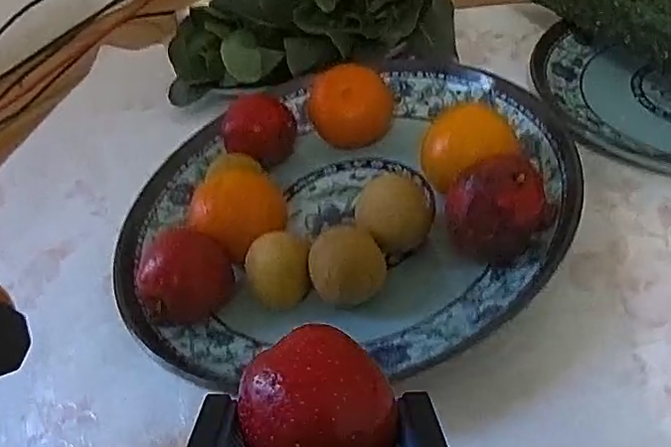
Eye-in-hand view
If you ran a tape measure from the lens to each object, which of the orange @ (349,99) or the red fruit @ (316,409) would give the smaller reading?
Answer: The red fruit
If the red fruit @ (316,409) and the orange @ (349,99) were slid sideways until both sat on one line of sight from the camera, which would block the view of the other, the orange @ (349,99) or the red fruit @ (316,409)?
Answer: The red fruit
